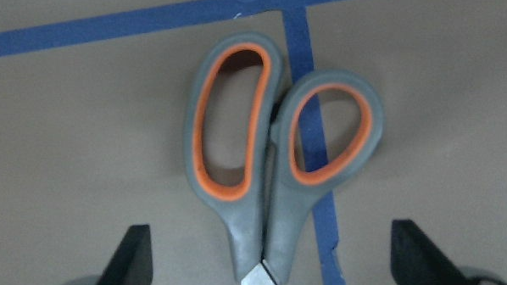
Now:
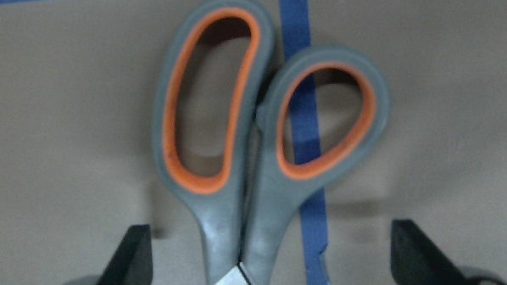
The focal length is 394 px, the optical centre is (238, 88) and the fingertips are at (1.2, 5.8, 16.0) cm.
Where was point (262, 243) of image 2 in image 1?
[281, 241]
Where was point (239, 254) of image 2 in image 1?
[262, 252]
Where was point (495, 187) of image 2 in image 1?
[482, 185]
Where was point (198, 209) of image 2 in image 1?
[225, 215]
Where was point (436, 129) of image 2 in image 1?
[425, 136]
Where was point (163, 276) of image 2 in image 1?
[196, 275]
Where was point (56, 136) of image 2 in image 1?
[99, 156]
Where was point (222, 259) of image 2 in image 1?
[248, 258]
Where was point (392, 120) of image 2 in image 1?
[387, 129]
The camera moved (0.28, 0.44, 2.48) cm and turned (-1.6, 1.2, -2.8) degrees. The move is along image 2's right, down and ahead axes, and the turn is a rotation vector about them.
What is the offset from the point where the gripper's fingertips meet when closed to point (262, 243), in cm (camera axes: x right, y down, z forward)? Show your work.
In image 1: (281, 241)
Lens distortion: small
Corrected for the turn = (281, 241) rotated by (1.6, -1.2, 2.8) degrees = (265, 230)
Parallax in y = 230 - 243 = -13 px
Pixels from centre = 230 - 88 = 142 px
Depth = (focal length * move down - pixels from centre * move ahead) / parallax = (394 * 0.44 - 142 * 2.48) / (-13) = (173.36 - 352.16) / (-13) = -178.8 / (-13) = 13.8 cm
Right of the camera = (x - centre x) * depth / focal length = (262 - 238) * 13.8 / 394 = 0.8 cm
Down from the camera = (y - centre y) * depth / focal length = (243 - 88) * 13.8 / 394 = 5.4 cm
From the fingertips = (right, down, depth) - fingertips = (0.8, 5.4, 13.8) - (1.2, 5.8, 16.0) = (-0.4, -0.4, -2.2) cm
Would the fingertips close on that exact spot? yes
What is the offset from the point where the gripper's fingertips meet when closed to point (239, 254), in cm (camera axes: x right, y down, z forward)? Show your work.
In image 1: (262, 252)
Lens distortion: small
Corrected for the turn = (262, 252) rotated by (1.6, -1.2, 2.8) degrees = (246, 240)
Parallax in y = 240 - 254 = -14 px
Pixels from centre = 240 - 88 = 152 px
Depth = (focal length * move down - pixels from centre * move ahead) / parallax = (394 * 0.44 - 152 * 2.48) / (-14) = (173.36 - 376.96) / (-14) = -203.6 / (-14) = 14.5 cm
Right of the camera = (x - centre x) * depth / focal length = (239 - 238) * 14.5 / 394 = 0.0 cm
Down from the camera = (y - centre y) * depth / focal length = (254 - 88) * 14.5 / 394 = 6.1 cm
From the fingertips = (right, down, depth) - fingertips = (0.0, 6.1, 14.5) - (1.2, 5.8, 16.0) = (-1.2, 0.3, -1.5) cm
Would the fingertips close on that exact spot? yes
